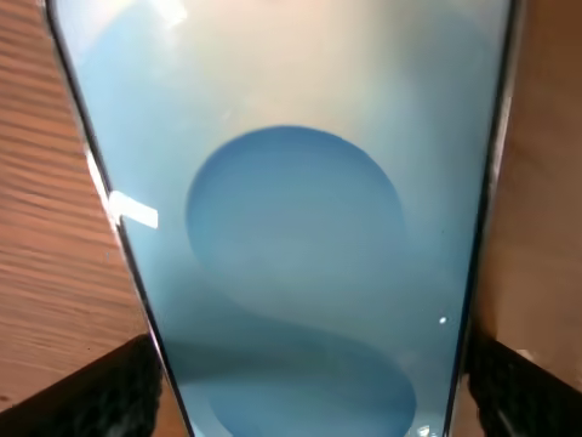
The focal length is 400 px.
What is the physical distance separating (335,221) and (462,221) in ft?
0.081

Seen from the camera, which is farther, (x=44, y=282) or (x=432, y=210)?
(x=44, y=282)

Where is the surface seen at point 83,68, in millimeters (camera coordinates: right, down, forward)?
(-35, -25, 69)

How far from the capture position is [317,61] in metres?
0.062

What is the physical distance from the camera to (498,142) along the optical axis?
0.069 m

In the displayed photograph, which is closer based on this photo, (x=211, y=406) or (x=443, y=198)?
(x=443, y=198)

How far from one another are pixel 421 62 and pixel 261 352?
0.068 meters

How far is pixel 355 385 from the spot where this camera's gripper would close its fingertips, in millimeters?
10

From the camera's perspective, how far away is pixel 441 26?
5.9 cm

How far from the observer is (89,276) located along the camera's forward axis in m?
0.097

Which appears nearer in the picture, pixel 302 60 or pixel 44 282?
pixel 302 60

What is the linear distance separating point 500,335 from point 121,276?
0.091 metres

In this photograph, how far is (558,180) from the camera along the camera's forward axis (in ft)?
0.235

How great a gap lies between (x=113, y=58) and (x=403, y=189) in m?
0.054

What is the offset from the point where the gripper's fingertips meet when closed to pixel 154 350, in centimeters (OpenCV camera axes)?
(-3.9, -0.3, 0.0)

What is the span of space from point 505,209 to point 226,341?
0.216 ft

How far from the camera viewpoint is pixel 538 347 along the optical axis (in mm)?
90

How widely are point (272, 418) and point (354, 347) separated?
0.031 m

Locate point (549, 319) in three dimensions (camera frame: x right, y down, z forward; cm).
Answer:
(6.0, 2.4, 8.6)

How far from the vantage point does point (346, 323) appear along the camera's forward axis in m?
0.084

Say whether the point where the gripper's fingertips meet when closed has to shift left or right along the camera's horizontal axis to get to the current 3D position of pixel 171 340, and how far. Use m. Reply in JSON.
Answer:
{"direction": "left", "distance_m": 0.034}

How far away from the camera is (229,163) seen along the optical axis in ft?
0.235

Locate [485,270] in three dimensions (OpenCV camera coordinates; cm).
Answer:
(4.3, 1.1, 8.2)

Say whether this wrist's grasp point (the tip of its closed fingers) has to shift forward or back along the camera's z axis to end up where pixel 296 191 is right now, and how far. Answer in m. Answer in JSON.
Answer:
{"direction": "back", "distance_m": 0.022}

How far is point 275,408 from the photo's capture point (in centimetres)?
9.7
